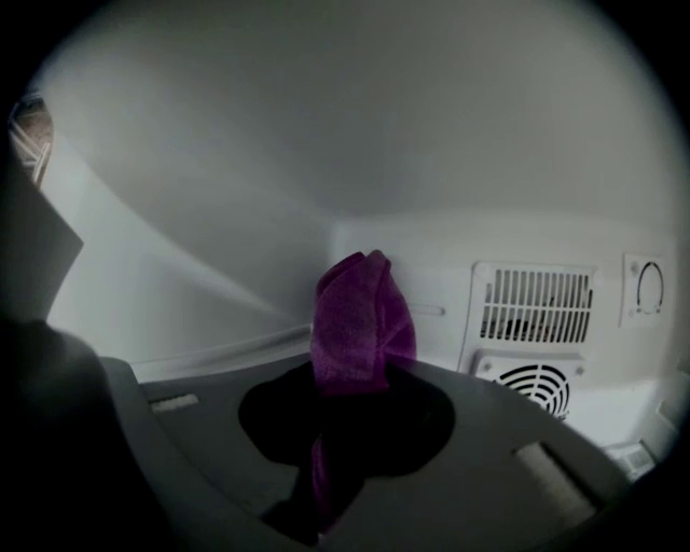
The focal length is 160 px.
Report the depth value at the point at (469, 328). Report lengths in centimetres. 8.8cm
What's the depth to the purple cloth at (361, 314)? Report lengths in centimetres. 9.0cm
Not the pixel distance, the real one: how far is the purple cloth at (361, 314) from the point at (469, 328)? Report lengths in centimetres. 7.2cm
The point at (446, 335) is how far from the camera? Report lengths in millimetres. 95mm
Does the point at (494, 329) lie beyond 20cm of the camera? no
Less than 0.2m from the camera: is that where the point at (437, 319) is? yes
